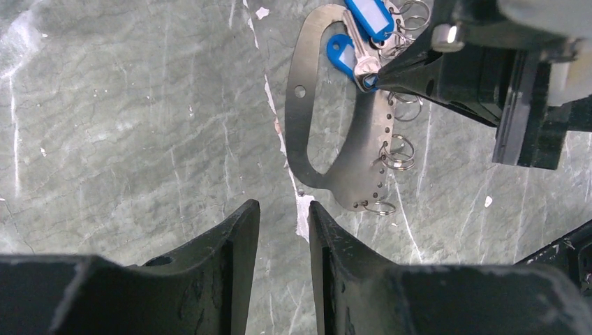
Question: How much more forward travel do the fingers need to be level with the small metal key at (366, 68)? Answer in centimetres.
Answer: 10.2 cm.

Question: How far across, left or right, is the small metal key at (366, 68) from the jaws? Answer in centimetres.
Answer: From here, 5.4 cm right.

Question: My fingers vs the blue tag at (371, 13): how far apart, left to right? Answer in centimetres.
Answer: Best guess: 5.6 cm right.

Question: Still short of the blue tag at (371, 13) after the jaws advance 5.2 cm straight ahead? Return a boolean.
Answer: True

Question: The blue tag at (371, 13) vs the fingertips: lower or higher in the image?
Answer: The blue tag at (371, 13) is higher in the image.

